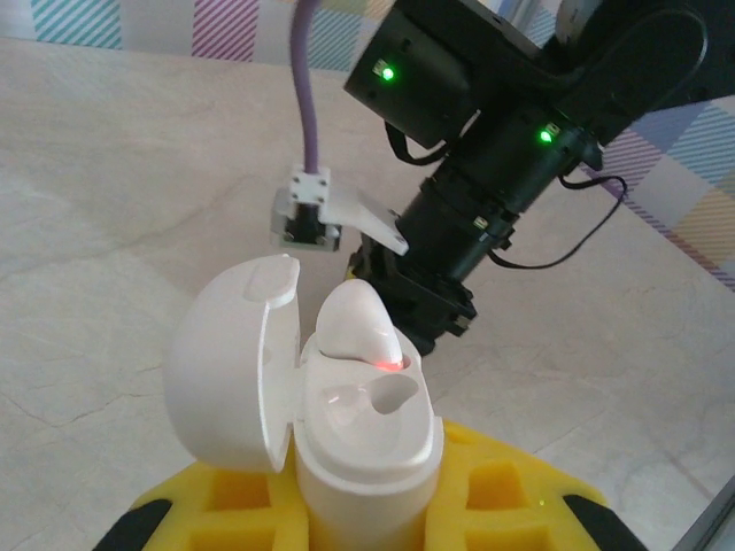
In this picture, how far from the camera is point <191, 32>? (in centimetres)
About 59.1 centimetres
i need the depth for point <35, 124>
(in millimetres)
About 401 millimetres
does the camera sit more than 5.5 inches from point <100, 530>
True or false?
True
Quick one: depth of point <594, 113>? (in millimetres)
About 203 millimetres
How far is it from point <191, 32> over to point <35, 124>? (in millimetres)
About 275 millimetres
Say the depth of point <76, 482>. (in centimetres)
About 22.2 centimetres
